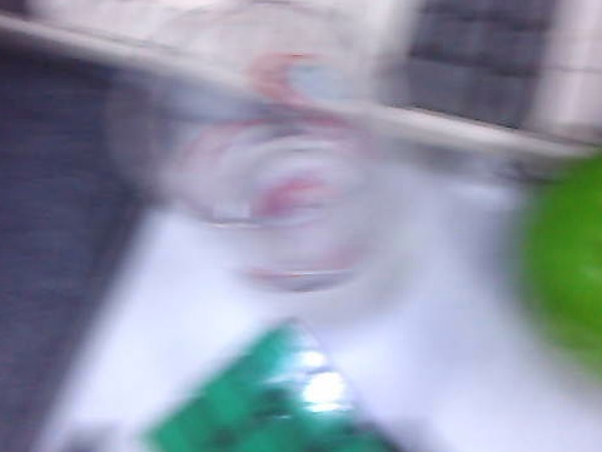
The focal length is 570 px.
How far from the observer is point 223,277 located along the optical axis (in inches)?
9.80

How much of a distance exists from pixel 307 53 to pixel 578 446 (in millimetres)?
180

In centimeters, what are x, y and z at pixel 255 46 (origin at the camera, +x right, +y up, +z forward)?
(-1.9, 7.6, 24.1)

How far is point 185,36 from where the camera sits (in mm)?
247

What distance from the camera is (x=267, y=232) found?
0.252 meters

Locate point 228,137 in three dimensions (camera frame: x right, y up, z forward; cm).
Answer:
(-3.3, 4.1, 26.1)

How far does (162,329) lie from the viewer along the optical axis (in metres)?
0.245

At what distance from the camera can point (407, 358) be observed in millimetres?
225

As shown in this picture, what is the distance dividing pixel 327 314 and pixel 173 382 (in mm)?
69

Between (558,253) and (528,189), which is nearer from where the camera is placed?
(558,253)

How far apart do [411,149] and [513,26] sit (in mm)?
66

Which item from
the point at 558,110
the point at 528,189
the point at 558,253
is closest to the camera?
the point at 558,253

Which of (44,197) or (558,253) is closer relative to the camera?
(558,253)

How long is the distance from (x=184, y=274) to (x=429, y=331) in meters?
0.107

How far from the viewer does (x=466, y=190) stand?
0.805 feet

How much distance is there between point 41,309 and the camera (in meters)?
0.234

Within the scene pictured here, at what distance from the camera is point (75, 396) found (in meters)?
0.241

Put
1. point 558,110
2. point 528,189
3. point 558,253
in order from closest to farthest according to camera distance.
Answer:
point 558,253
point 558,110
point 528,189

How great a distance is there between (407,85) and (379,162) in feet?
0.142

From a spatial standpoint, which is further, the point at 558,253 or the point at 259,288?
the point at 259,288

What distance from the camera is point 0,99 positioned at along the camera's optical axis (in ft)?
0.884

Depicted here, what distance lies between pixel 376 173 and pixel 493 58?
0.226 ft

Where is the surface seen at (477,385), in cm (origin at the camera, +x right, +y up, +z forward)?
(6.7, -6.0, 21.8)
